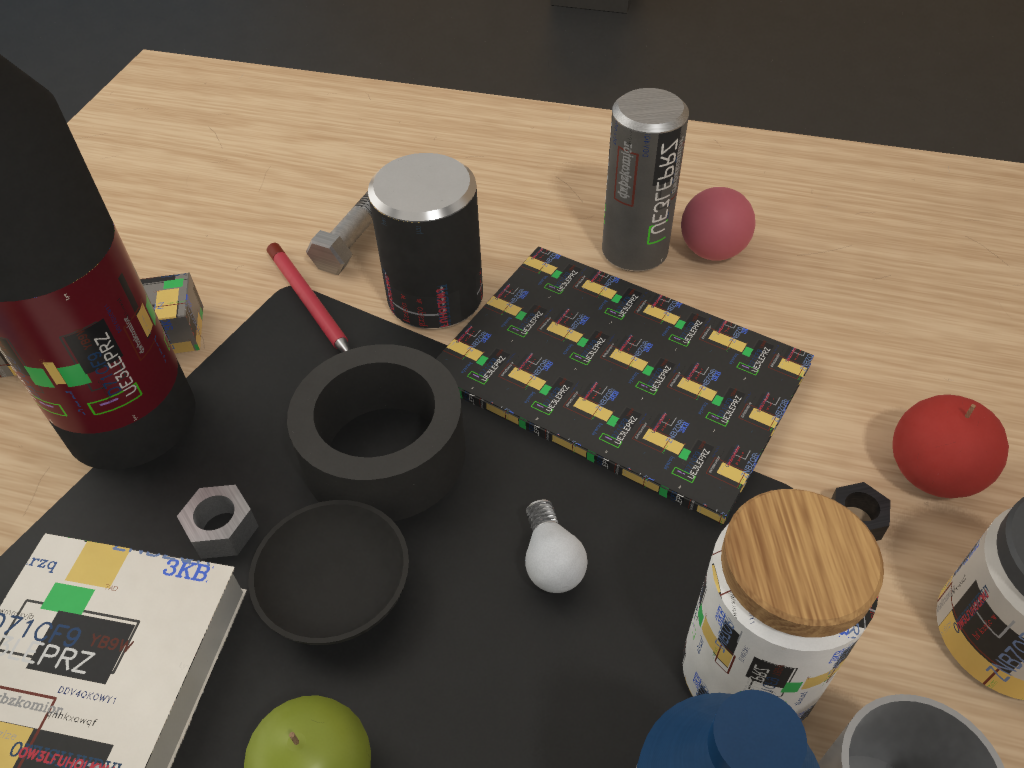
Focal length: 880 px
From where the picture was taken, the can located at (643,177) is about 621 mm away.
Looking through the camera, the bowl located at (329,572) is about 524 mm away.
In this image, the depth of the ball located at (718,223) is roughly 659 mm.
